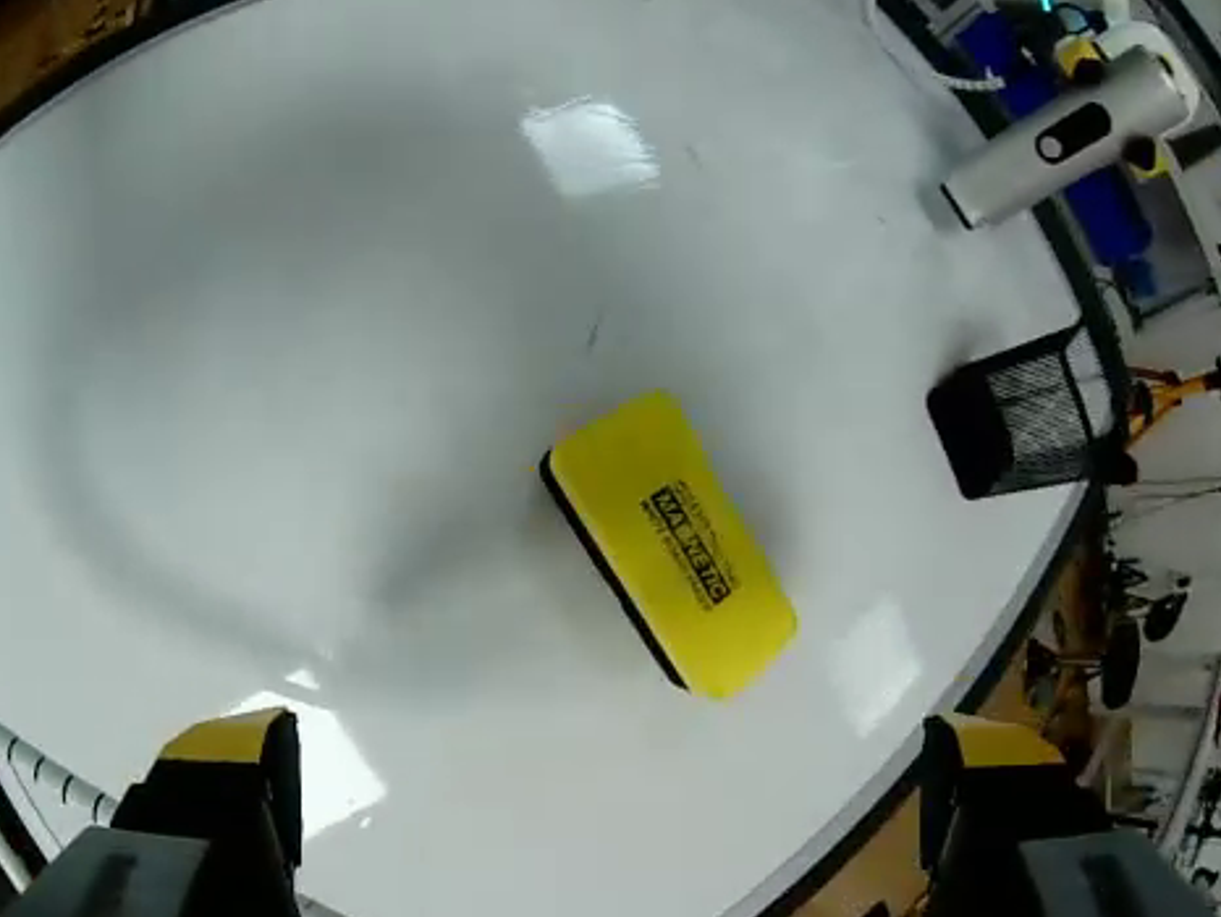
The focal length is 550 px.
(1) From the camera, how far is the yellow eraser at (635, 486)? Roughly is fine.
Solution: roughly 19 cm
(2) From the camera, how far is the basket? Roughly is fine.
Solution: roughly 23 cm
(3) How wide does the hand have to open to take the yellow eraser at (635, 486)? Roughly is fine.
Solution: roughly 5 cm
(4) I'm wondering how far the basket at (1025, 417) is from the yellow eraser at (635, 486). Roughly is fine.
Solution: roughly 22 cm
